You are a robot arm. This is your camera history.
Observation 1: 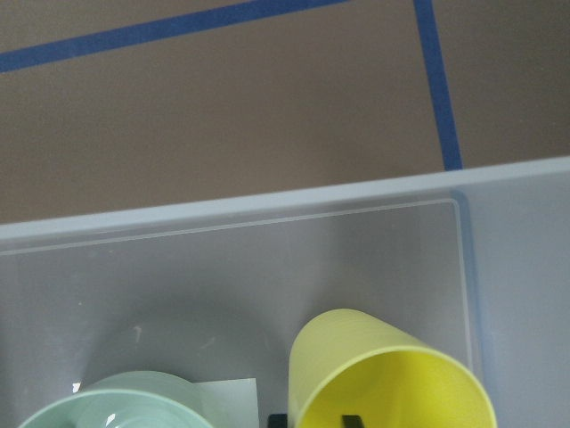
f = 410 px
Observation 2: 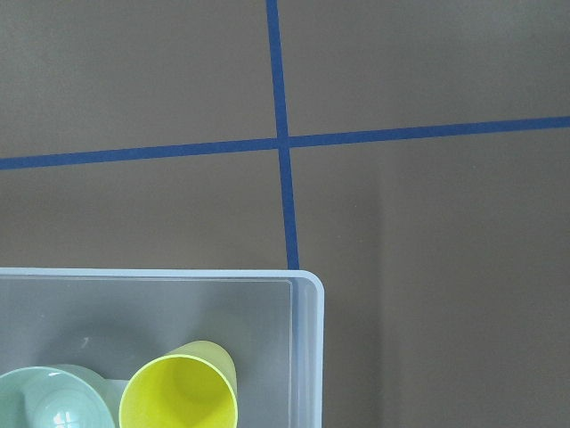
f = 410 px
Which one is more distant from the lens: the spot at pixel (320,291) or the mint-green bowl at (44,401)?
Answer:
mint-green bowl at (44,401)
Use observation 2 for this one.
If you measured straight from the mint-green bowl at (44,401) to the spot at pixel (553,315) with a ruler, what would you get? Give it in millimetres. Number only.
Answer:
445
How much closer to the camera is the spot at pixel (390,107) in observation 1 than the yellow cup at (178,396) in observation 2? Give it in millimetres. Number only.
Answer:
116
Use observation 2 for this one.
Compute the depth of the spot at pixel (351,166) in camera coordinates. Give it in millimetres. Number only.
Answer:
367
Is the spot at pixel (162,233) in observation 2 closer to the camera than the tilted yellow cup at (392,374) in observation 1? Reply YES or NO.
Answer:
NO.
